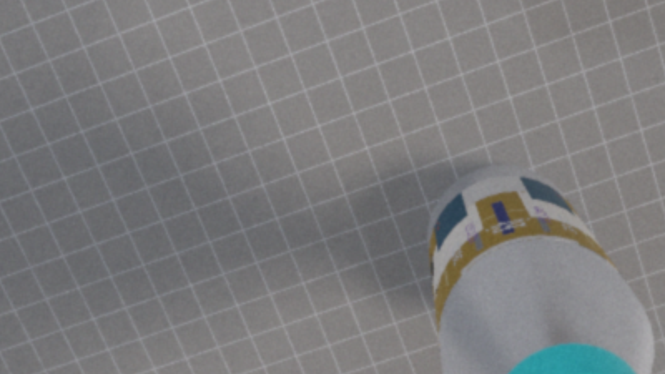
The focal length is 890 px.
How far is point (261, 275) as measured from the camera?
287mm

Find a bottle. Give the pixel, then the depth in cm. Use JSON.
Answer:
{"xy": [542, 336], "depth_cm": 17.0}

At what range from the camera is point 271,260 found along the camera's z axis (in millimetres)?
285

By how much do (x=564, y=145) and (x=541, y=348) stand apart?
115 mm

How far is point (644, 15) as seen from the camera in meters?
0.26

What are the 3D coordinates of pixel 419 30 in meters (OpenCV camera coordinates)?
(0.026, -0.046, 0.264)

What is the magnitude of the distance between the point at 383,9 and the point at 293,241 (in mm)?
78

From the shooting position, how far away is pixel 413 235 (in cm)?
28.0

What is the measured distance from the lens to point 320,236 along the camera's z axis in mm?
282

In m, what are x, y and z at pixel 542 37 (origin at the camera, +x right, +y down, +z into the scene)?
(0.063, -0.045, 0.262)

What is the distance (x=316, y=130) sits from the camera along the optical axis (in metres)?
0.27

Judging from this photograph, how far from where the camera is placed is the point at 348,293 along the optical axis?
0.29 metres

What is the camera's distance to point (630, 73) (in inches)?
10.36
